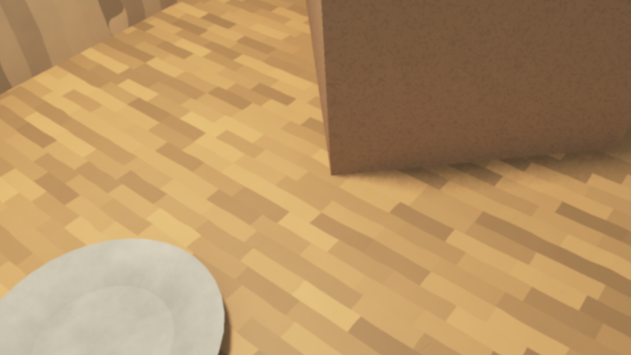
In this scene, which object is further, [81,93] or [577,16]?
[81,93]

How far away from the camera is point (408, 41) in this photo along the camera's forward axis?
0.49 metres

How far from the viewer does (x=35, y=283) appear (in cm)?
49.1

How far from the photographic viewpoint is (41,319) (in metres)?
0.47

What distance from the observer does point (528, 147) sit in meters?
0.58

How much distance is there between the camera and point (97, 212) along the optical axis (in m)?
0.57

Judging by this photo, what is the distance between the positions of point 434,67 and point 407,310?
211 mm

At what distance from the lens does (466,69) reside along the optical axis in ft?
1.69

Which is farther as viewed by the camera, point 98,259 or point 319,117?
point 319,117

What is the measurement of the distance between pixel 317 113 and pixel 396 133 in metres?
0.14

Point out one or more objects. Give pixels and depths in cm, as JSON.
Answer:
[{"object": "plate", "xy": [102, 325], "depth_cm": 46.9}]

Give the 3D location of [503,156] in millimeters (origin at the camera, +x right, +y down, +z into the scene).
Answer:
(193, -21, 590)

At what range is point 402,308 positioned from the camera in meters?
0.47

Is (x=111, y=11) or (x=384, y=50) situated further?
(x=111, y=11)

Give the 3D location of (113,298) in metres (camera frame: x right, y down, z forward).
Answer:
(-0.170, 0.102, 0.488)

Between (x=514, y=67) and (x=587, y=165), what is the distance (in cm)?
14.2

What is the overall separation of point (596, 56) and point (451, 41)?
0.451 feet

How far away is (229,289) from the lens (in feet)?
1.62
